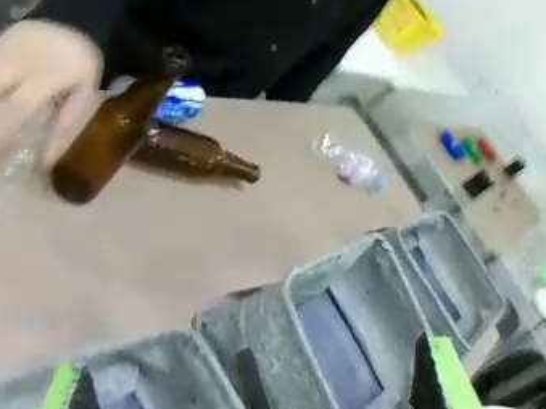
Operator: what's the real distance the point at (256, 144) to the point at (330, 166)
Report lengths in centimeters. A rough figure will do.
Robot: Roughly 19 centimeters in a straight line.
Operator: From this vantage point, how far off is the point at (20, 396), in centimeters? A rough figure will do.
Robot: 38 centimeters from the camera.
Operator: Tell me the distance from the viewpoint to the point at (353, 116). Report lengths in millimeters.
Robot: 1259 millimeters from the camera.
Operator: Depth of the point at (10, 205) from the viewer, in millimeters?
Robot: Close to 507 millimeters.
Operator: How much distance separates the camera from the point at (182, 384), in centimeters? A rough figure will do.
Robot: 49 centimeters from the camera.
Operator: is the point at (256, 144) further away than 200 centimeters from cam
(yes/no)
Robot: no
